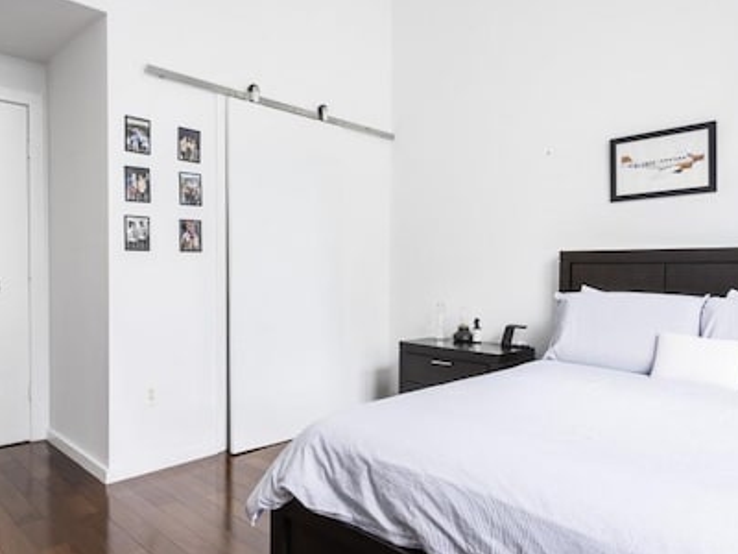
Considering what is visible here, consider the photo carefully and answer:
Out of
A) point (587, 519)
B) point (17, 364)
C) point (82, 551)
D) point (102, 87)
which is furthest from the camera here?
point (17, 364)

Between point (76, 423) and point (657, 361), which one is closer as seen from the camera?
point (657, 361)

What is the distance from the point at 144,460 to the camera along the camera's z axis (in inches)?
120

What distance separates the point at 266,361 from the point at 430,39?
2.67 m

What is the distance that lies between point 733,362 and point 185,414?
280 cm

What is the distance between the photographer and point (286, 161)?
12.3 ft

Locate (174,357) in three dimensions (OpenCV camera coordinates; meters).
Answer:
(-1.15, 0.47, 3.21)

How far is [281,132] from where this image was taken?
371cm

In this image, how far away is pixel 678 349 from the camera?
2502 millimetres

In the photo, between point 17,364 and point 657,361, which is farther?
point 17,364

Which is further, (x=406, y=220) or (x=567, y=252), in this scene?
(x=406, y=220)

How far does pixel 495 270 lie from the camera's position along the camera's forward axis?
3.85 metres

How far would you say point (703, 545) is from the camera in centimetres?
104

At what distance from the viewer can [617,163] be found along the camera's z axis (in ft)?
10.7

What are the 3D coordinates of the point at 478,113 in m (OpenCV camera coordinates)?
(0.76, -1.14, 3.92)

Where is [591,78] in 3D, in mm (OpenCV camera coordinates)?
(1318, -1179, 3378)

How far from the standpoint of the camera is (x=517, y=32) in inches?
146

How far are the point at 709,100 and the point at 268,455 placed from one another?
3.19 meters

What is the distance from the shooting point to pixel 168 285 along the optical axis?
319cm

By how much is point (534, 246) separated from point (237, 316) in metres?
1.96

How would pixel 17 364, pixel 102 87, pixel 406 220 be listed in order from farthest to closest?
pixel 406 220 → pixel 17 364 → pixel 102 87

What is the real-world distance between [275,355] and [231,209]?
1.01 m

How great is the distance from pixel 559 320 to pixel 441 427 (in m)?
1.67
